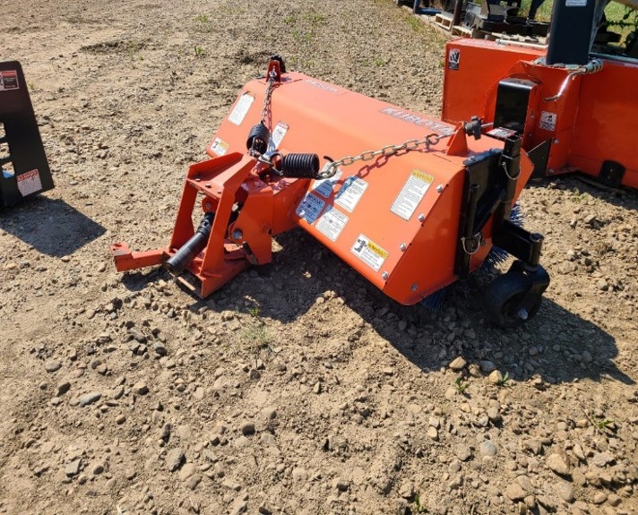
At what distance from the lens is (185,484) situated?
2.29 metres

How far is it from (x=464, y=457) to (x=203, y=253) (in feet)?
5.90

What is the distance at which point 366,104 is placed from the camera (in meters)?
3.64

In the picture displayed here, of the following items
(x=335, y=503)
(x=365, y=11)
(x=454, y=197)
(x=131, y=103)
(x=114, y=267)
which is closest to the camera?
(x=335, y=503)

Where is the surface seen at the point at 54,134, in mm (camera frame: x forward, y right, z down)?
(5527, -2639, -1223)

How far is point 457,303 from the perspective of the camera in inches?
126

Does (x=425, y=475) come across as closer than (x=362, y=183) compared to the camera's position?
Yes

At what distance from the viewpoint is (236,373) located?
2.78 m

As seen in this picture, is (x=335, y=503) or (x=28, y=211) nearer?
(x=335, y=503)

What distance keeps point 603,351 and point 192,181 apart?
8.04ft

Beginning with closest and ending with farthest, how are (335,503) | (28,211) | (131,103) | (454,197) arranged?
(335,503), (454,197), (28,211), (131,103)

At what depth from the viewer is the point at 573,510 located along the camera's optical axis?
220 centimetres

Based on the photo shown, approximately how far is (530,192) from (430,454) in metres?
2.84

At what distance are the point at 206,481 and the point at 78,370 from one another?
3.18 feet

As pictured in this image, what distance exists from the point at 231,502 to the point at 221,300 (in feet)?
4.13

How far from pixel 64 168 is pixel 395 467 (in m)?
3.99

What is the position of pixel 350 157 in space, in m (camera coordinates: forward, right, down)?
(3.11, 0.18, -0.56)

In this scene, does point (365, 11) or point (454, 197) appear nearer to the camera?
point (454, 197)

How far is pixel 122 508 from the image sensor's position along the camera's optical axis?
7.23 ft

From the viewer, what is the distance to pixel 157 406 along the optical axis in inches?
103

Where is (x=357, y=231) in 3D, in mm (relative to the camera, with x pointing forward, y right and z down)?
(2951, 203, -138)

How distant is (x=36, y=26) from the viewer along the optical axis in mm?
10438

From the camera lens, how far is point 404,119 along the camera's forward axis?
3350mm
